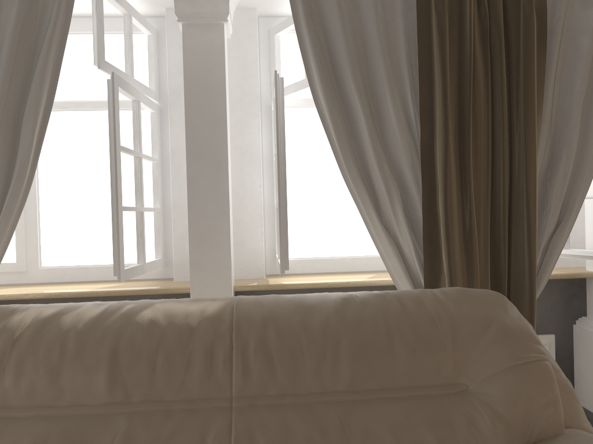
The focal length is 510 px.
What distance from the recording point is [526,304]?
2.10 meters

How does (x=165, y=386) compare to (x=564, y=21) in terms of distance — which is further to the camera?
(x=564, y=21)

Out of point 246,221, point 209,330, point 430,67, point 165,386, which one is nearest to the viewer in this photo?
point 165,386

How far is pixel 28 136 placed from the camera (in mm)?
2055

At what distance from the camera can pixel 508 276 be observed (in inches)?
85.8

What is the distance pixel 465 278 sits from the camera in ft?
6.77

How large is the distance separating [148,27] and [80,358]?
2016 millimetres

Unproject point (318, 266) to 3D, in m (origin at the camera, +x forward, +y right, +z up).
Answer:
(2.99, 0.13, -0.26)

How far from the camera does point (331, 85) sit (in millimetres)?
2139

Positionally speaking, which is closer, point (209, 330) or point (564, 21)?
point (209, 330)

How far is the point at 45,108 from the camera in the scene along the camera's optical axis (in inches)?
81.8

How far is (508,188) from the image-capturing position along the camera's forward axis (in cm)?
214

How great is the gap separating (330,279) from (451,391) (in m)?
1.37

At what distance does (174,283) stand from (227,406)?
1493 millimetres

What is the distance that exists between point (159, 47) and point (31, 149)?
44.8 inches

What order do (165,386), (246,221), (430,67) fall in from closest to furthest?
(165,386) → (430,67) → (246,221)

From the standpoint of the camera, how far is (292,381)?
4.50 feet

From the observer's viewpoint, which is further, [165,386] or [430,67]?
[430,67]

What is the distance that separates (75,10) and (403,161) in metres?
1.99

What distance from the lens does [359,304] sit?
1534 mm

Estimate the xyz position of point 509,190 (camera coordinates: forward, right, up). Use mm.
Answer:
(2166, 897, 133)

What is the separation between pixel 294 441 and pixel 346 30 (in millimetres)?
1594

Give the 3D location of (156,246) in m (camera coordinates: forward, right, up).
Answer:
(2.88, -0.79, -0.14)
